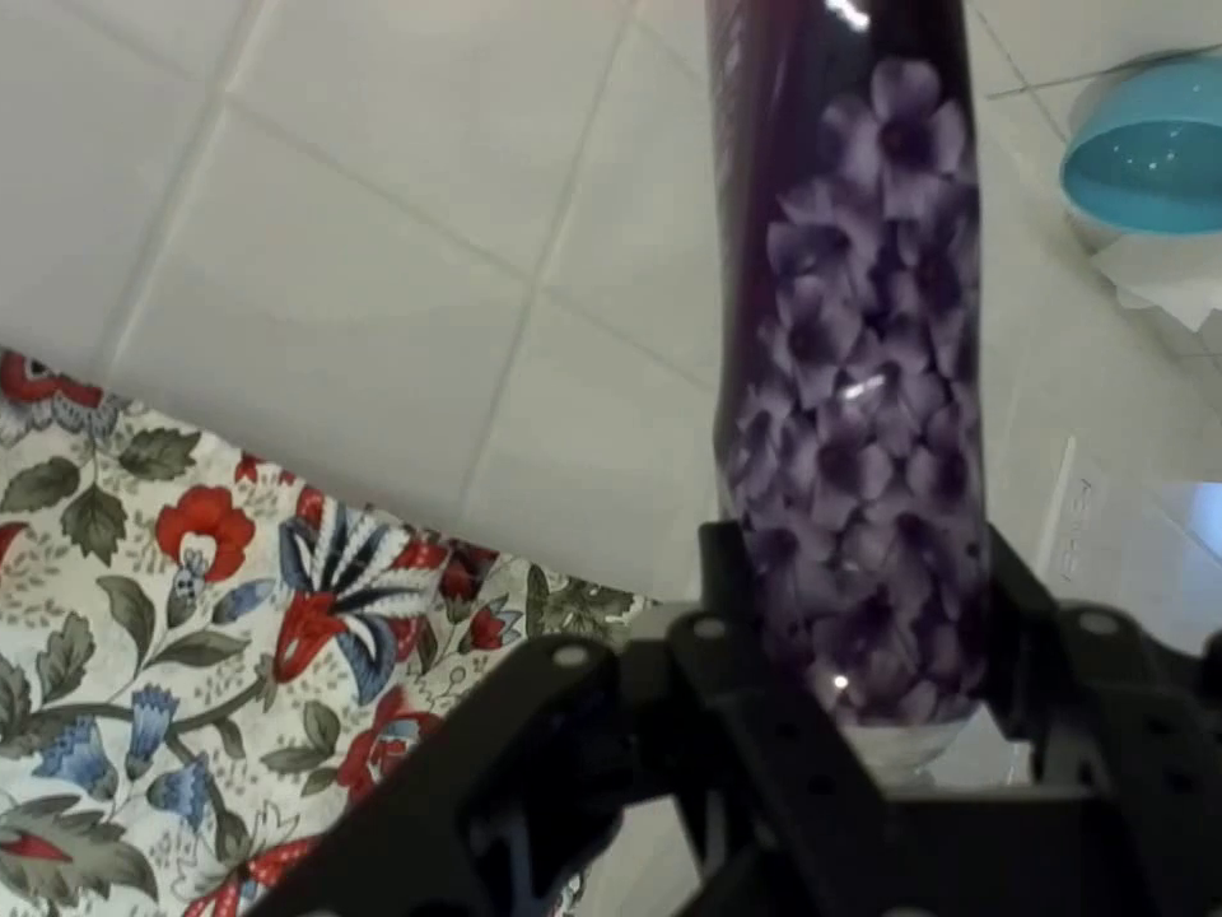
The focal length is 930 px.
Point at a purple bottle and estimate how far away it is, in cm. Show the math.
Pixel: (845, 431)
Endpoints: (724, 370), (977, 364)
Apparent size = √((977 - 724)² + (370 - 364)²) = 253 px
Actual size ≈ 3.9 cm
Distance = focal length · actual size / apparent size = 930 · 3.9 / 253 = 14.3 cm
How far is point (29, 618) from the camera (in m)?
0.177
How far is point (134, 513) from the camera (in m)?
0.185
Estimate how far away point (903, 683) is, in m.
0.141
